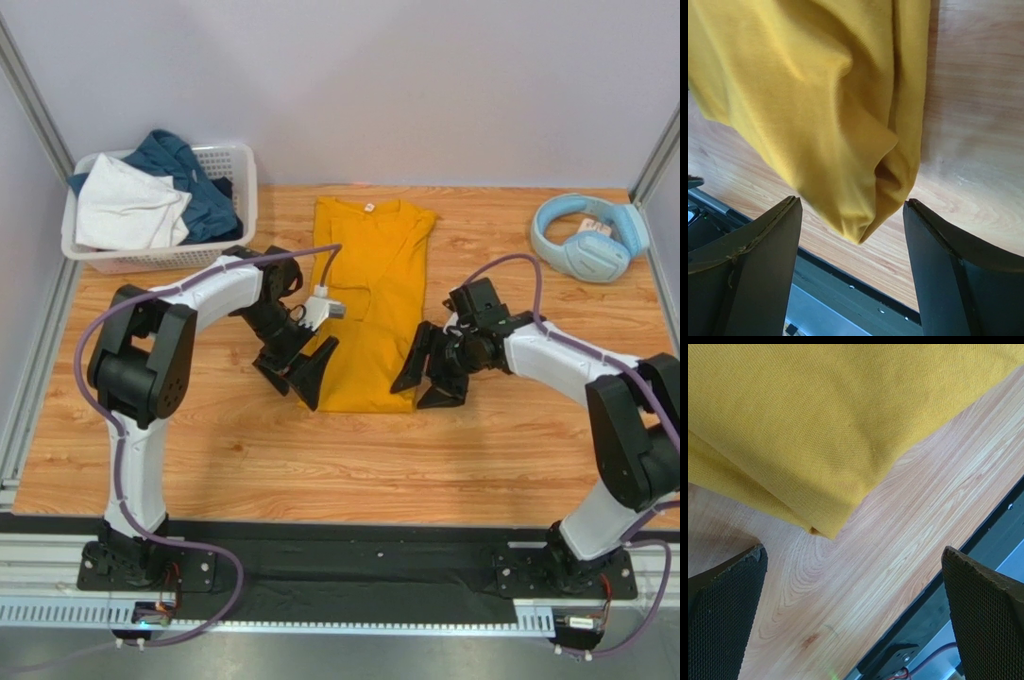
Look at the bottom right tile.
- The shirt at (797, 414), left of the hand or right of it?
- Left
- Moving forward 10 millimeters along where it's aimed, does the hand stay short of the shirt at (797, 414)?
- Yep
